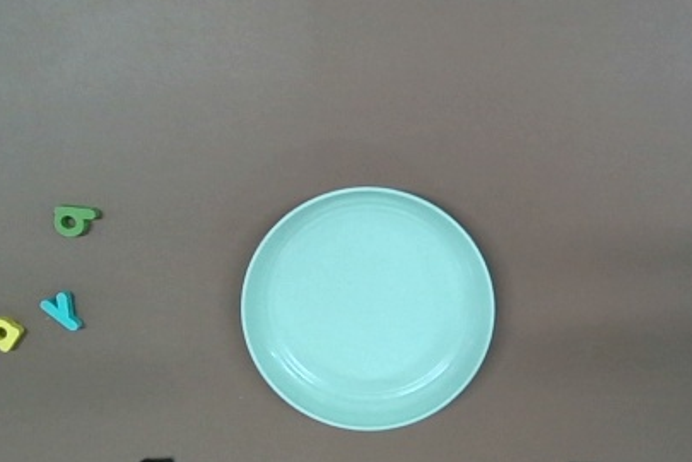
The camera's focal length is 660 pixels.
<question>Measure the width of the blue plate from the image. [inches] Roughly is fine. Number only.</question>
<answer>8</answer>
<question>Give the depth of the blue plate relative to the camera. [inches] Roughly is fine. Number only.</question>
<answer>21</answer>
